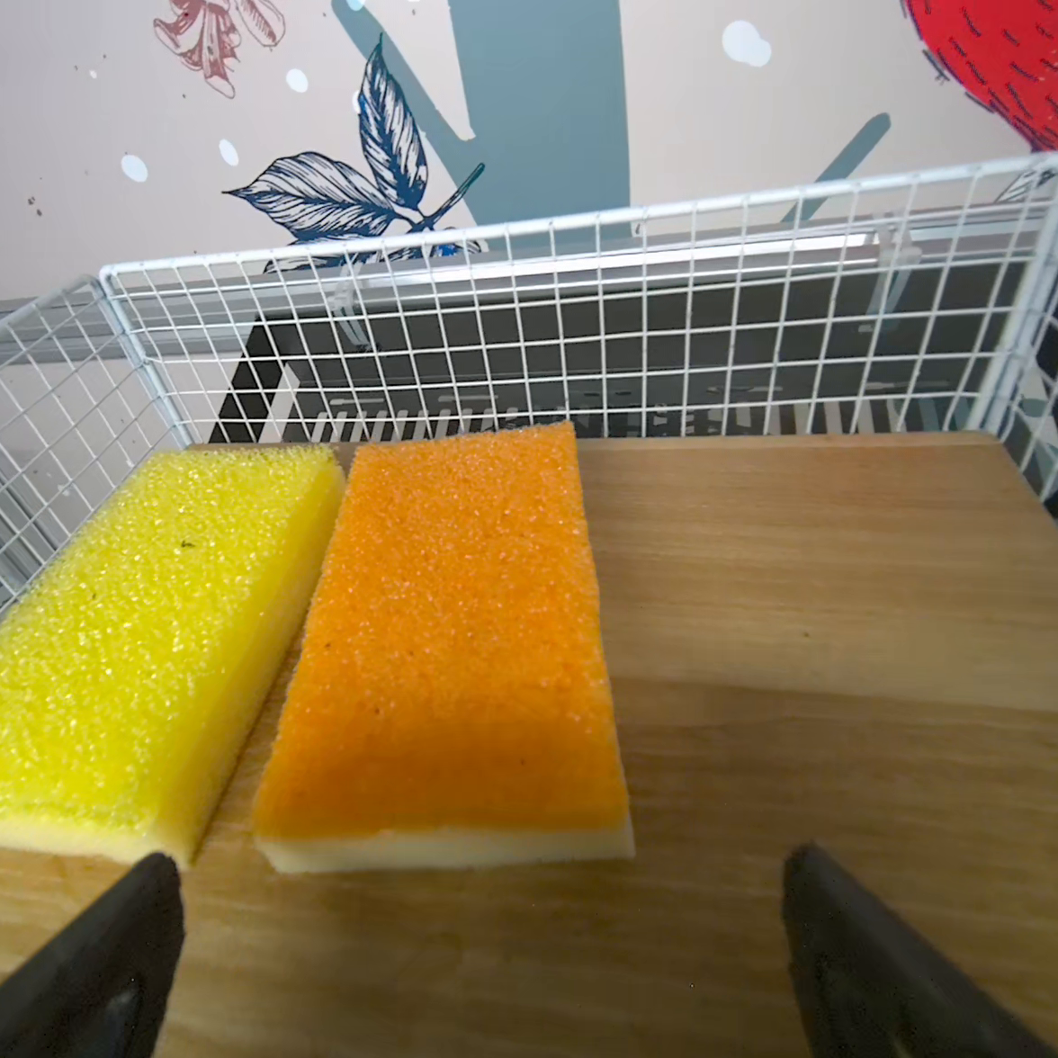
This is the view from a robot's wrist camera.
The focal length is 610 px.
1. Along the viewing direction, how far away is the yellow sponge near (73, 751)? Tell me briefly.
12.5 cm, roughly.
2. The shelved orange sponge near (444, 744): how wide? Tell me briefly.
The shelved orange sponge near (444, 744): about 6.6 cm.
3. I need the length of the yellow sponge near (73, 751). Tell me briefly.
Approximately 11.3 cm.
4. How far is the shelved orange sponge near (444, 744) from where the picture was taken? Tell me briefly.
11.5 cm.
